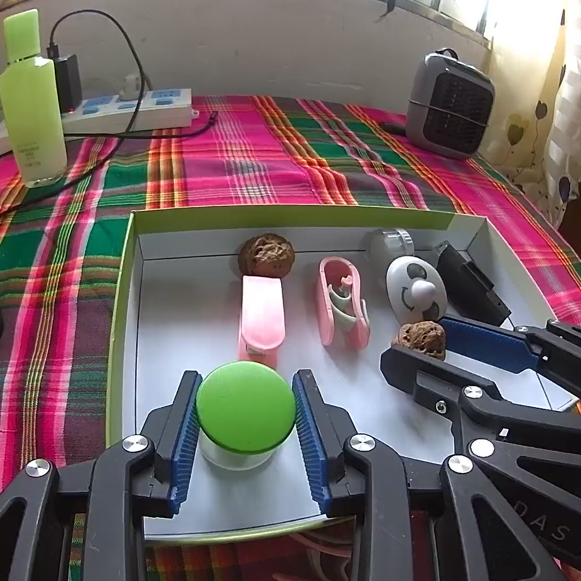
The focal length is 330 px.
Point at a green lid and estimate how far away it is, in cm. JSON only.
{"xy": [245, 404], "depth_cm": 9.7}
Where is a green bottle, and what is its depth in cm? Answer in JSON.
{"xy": [27, 82], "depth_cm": 16.6}
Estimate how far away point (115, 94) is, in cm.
42.1
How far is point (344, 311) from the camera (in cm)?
15.6
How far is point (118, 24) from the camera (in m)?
0.324
